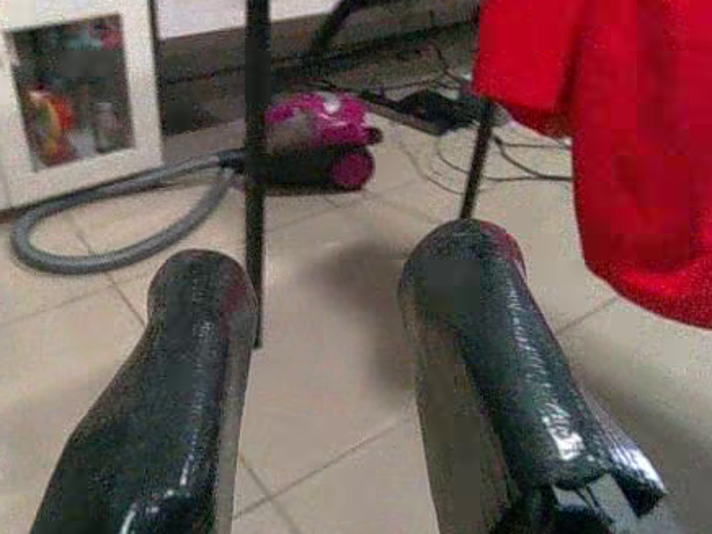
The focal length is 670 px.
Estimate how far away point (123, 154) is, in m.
1.45
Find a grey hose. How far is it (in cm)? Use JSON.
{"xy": [48, 262], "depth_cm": 125.8}
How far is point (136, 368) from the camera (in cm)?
7.6
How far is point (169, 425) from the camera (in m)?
0.06
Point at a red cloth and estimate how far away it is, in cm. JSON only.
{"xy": [654, 4], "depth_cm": 41.3}
